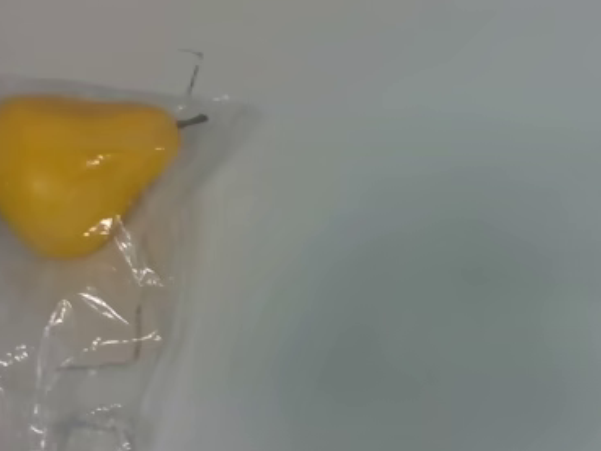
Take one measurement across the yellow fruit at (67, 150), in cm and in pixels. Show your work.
Physical span ≈ 7.7 cm
Edges: (9, 223), (107, 102)
Apparent span = √((107 − 9)² + (223 − 102)²) = 156 px
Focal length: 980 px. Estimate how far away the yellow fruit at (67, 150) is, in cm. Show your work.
Depth = focal length × physical span / apparent span = 980 × 7.7 / 156 = 48.4 cm
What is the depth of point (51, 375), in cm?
45.7
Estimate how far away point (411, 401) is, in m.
0.437
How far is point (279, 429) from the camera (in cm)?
43.3
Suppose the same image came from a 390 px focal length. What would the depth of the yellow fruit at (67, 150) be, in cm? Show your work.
Depth = focal length × physical span / apparent span = 390 × 7.7 / 156 = 19.2 cm
